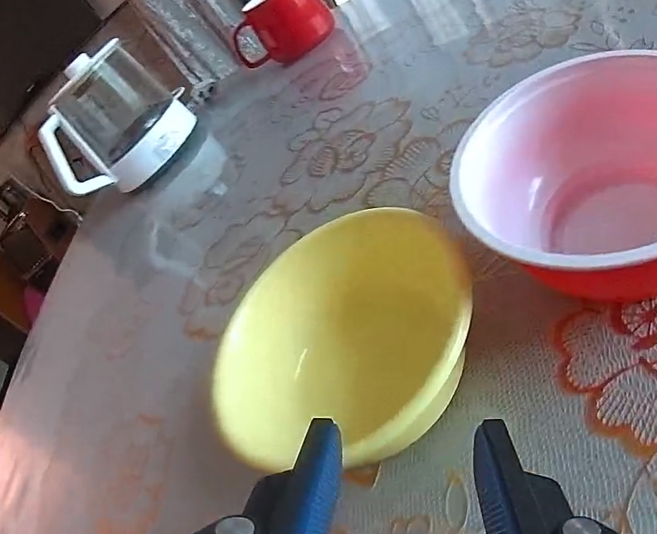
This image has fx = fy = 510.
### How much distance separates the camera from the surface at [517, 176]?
Approximately 193 millimetres.

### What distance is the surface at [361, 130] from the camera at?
Approximately 365 millimetres.

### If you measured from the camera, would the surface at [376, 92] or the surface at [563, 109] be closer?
The surface at [563, 109].

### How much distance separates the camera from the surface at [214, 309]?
Approximately 332 millimetres.

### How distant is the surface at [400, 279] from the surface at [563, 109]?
Approximately 101 millimetres.

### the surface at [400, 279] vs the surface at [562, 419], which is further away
The surface at [400, 279].

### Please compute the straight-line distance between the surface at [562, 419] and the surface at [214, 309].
Approximately 236 millimetres.

